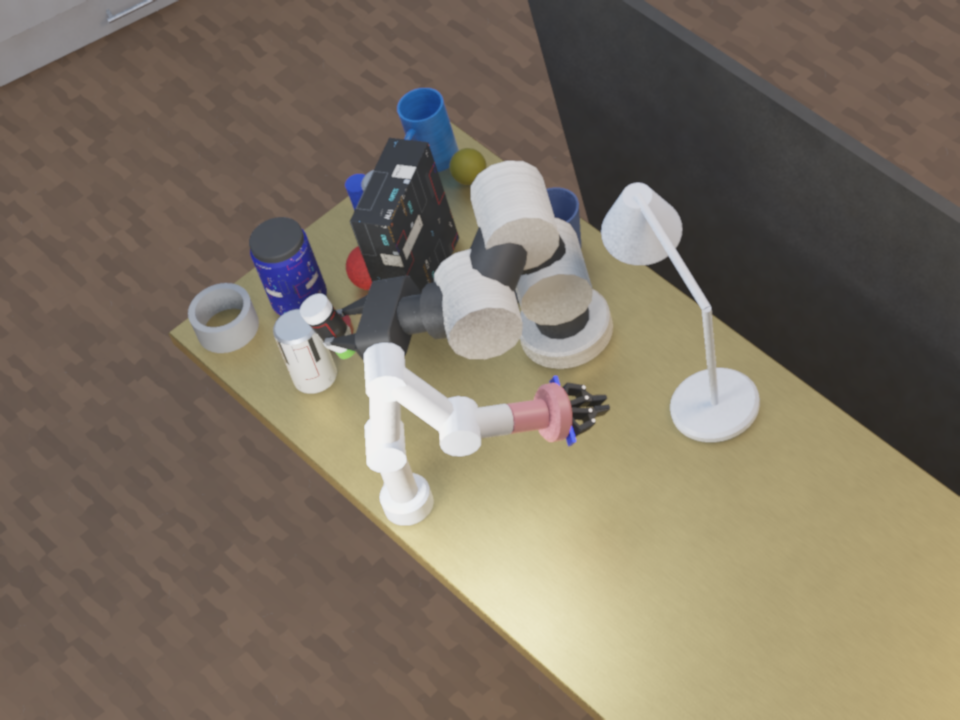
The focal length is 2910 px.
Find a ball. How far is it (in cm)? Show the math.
Pixel: (467, 165)
Opposite edges: (454, 178), (478, 152)
Span in pixels = sqrt((478 - 454)^2 + (178 - 152)^2) = 35 px
Real span: about 5.5 cm
Depth = focal length * real span / span in pixels = 2910 * 5.5 / 35 = 457.3 cm
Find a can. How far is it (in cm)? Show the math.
Pixel: (304, 353)
Opposite edges: (288, 312), (321, 390)
Span in pixels = sqrt((321 - 288)^2 + (390 - 312)^2) = 85 px
Real span: about 12.9 cm
Depth = focal length * real span / span in pixels = 2910 * 12.9 / 85 = 441.6 cm
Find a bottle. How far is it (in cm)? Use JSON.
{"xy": [325, 322], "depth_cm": 410.2}
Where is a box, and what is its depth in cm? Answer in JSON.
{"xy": [404, 215], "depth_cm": 420.1}
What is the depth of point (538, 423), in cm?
390.3
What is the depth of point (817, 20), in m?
5.529
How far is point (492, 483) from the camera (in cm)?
409.8
